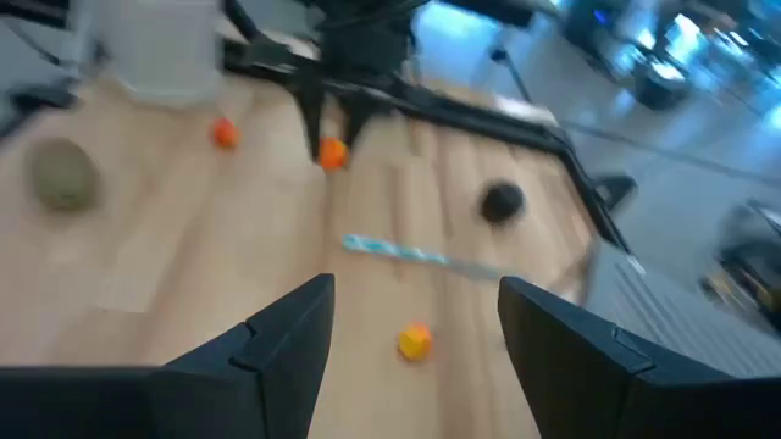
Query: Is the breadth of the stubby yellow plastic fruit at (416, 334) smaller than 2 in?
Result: yes
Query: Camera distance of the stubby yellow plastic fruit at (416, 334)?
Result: Roughly 34.7 cm from the viewpoint.
